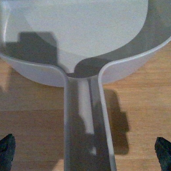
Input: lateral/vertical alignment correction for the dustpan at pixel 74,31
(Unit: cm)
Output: Left 0.2 centimetres and up 3.6 centimetres.
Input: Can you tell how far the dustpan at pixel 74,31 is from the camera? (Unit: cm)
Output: Approximately 23.5 centimetres.
